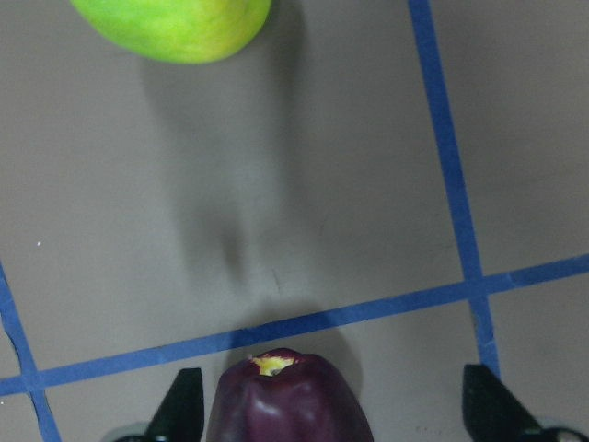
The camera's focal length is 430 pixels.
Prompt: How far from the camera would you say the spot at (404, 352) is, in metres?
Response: 0.199 metres

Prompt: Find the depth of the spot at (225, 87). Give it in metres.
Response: 0.180 metres

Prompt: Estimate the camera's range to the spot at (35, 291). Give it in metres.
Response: 0.192 metres

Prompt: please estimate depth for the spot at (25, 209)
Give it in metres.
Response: 0.186 metres

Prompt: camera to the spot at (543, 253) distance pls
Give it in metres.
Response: 0.194 metres

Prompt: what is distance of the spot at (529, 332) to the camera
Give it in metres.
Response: 0.200 metres

